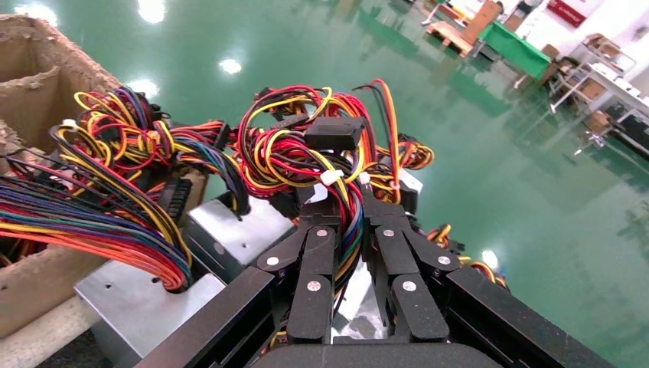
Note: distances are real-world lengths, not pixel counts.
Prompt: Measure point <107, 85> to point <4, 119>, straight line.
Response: Estimated: 105 mm.

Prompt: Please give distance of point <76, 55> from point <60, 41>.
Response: Straight line: 24 mm.

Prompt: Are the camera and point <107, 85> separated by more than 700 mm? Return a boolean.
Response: False

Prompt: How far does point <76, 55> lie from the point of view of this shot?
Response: Approximately 345 mm.

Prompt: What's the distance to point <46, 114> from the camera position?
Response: 371 mm, roughly.

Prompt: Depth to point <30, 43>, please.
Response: Maybe 348 mm.

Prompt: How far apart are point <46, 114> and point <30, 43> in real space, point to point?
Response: Somewhere around 73 mm.

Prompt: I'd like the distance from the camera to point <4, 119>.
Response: That's 333 mm.

